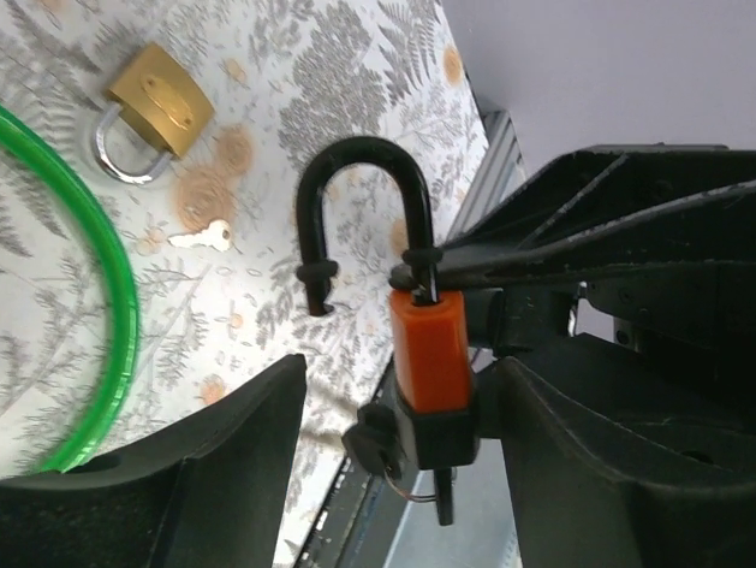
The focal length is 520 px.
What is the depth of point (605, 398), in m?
0.156
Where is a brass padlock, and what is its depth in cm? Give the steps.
Pixel: (155, 95)
Endpoints: (102, 167), (189, 74)
Span in the image = √((189 - 102)² + (167 - 74)²) = 127 px
Physical span ≈ 6.9 cm
Depth = focal length · physical span / span in the image = 520 · 6.9 / 127 = 28.3 cm
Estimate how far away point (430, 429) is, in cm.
13.0
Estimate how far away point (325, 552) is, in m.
0.425
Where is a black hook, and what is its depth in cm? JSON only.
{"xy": [374, 151], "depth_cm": 11.6}
